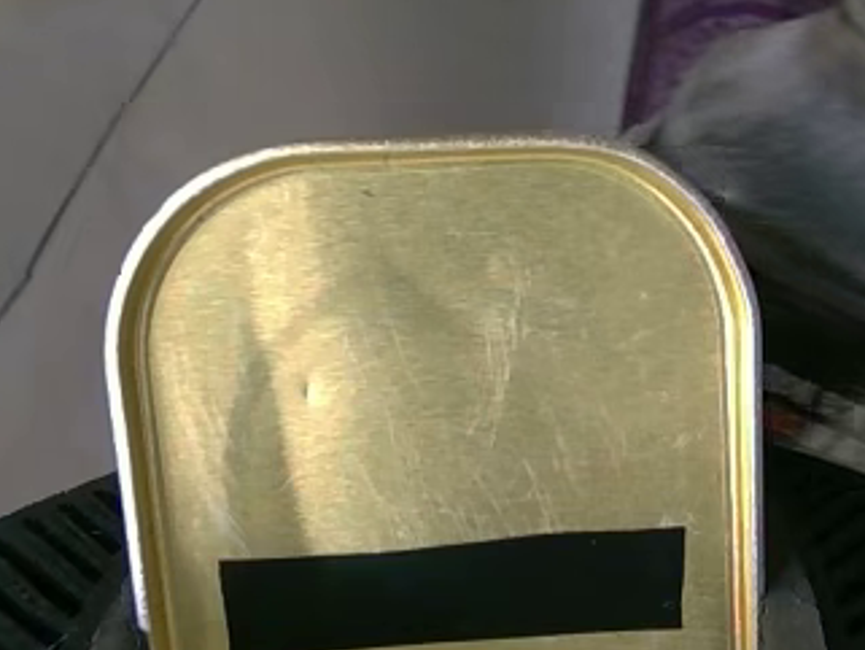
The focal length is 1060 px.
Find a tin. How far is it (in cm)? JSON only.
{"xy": [435, 384], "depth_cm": 9.2}
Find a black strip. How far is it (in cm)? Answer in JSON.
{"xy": [615, 581], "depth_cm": 9.5}
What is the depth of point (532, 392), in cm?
9.3
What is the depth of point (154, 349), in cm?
8.9
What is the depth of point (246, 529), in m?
0.091
